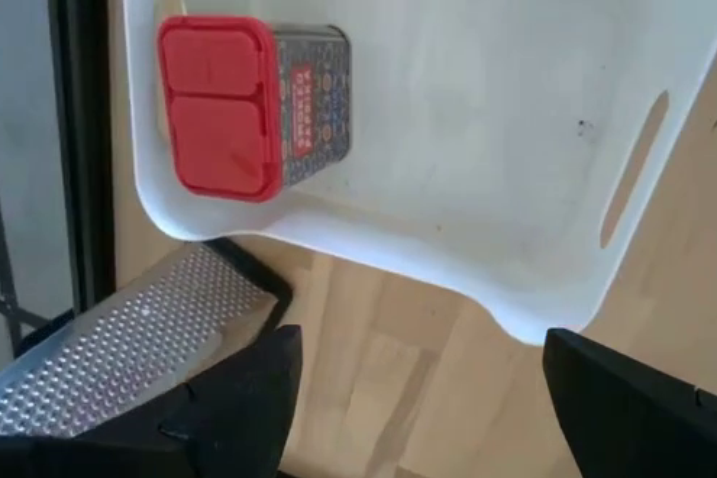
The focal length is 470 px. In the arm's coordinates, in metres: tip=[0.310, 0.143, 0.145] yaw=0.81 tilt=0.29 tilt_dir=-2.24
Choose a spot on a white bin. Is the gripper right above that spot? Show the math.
White bin: at (491, 160)
Going straight down, the gripper lands at: (480, 200)
Gap right in the image ≈ 0.004 m
Gap up in the image ≈ 0.020 m
Image right, in the arm's axes = (cos(yaw), sin(yaw)) = (cos(0.81), sin(0.81)) = (0.689, 0.724)
Image up, in the arm's axes = (-sin(yaw), cos(yaw)) = (-0.724, 0.689)
Move = gap right · image right + gap up · image up = 0.004 · (0.689, 0.724) + 0.020 · (-0.724, 0.689) = (-0.012, 0.017) m
Target = tip + move = (0.310, 0.143) + (-0.012, 0.017) = (0.298, 0.160) m
Distance to move = √((-0.012)² + 0.017²) = 0.021 m
Lined up (within 0.02 m)? 0.021 ≥ 0.02, so no
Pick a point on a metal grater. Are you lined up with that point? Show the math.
Metal grater: at (100, 361)
Going straight down, the gripper lands at: (480, 200)
Gap right in the image ≈ -0.151 m
Gap up in the image ≈ -0.056 m
Image right, in the arm's axes = (cos(yaw), sin(yaw)) = (cos(0.81), sin(0.81)) = (0.689, 0.724)
Image up, in the arm's axes = (-sin(yaw), cos(yaw)) = (-0.724, 0.689)
Move = gap right · image right + gap up · image up = -0.151 · (0.689, 0.724) + (-0.056) · (-0.724, 0.689) = (-0.063, -0.148) m
Target = tip + move = (0.310, 0.143) + (-0.063, -0.148) = (0.247, -0.005) m
Distance to move = √((-0.063)² + (-0.148)²) = 0.161 m
Lined up (within 0.02 m)? 0.161 ≥ 0.02, so no
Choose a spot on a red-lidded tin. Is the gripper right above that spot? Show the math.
Red-lidded tin: at (251, 106)
Going straight down, the gripper lands at: (480, 200)
Gap right in the image ≈ -0.077 m
Gap up in the image ≈ 0.049 m
Image right, in the arm's axes = (cos(yaw), sin(yaw)) = (cos(0.81), sin(0.81)) = (0.689, 0.724)
Image up, in the arm's axes = (-sin(yaw), cos(yaw)) = (-0.724, 0.689)
Move = gap right · image right + gap up · image up = -0.077 · (0.689, 0.724) + 0.049 · (-0.724, 0.689) = (-0.089, -0.022) m
Target = tip + move = (0.310, 0.143) + (-0.089, -0.022) = (0.221, 0.121) m
Distance to move = √((-0.089)² + (-0.022)²) = 0.092 m
Lined up (within 0.02 m)? 0.092 ≥ 0.02, so no
